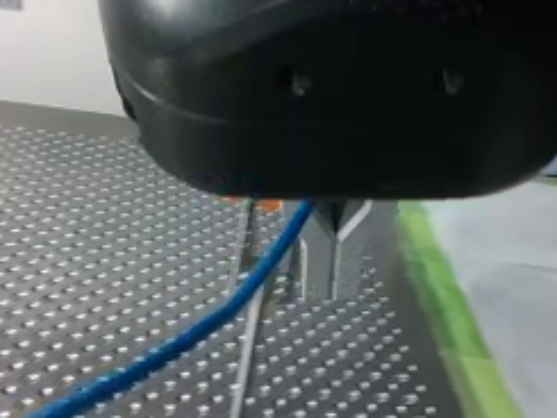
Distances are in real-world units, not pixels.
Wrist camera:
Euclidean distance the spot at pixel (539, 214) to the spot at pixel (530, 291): 6.9 inches
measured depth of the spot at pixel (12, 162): 25.0 inches
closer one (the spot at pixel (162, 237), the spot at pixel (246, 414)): the spot at pixel (246, 414)
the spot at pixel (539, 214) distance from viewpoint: 29.9 inches
